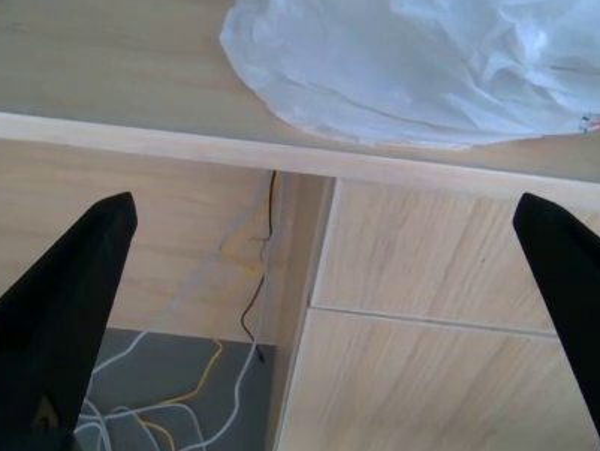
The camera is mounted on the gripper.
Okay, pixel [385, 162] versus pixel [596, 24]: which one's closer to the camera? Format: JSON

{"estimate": "pixel [385, 162]"}

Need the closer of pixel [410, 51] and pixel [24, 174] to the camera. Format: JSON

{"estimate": "pixel [410, 51]"}

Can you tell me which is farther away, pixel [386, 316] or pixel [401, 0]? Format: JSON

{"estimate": "pixel [386, 316]"}

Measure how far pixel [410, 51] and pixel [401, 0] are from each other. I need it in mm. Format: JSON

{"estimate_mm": 37}

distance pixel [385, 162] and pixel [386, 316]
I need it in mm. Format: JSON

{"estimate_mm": 148}

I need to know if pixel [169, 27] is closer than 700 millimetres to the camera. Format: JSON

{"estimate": true}

